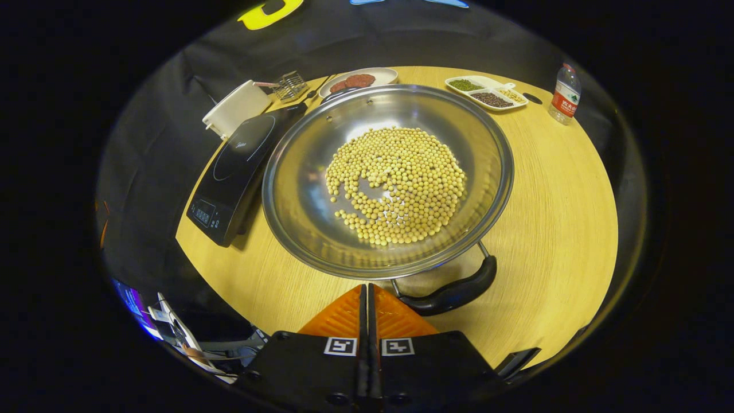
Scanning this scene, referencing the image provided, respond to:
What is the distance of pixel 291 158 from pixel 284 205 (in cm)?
7.9

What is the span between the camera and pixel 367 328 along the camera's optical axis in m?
0.085

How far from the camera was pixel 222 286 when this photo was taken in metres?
0.246

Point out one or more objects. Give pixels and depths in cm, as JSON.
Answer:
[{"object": "black induction cooktop", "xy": [241, 166], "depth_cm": 27.2}, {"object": "steel pot", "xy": [298, 189], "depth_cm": 21.5}]

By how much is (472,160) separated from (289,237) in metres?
0.215

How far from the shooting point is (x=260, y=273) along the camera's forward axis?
0.232 m

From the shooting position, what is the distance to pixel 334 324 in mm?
83

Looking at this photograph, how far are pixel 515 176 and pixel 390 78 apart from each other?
15.33 inches

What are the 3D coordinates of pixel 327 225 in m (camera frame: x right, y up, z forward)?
(-0.045, -0.019, 0.202)

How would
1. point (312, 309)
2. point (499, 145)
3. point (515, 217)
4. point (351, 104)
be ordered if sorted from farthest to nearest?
point (351, 104), point (312, 309), point (515, 217), point (499, 145)

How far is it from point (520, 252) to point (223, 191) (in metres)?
0.458

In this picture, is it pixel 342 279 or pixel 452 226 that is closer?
pixel 452 226

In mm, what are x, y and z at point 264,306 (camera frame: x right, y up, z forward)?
(-154, -160, 207)

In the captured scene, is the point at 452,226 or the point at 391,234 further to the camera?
the point at 391,234

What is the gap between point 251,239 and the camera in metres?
0.264

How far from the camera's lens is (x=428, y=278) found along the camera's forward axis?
0.558 feet

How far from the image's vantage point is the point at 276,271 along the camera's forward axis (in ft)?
0.742

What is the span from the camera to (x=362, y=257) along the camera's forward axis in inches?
6.49
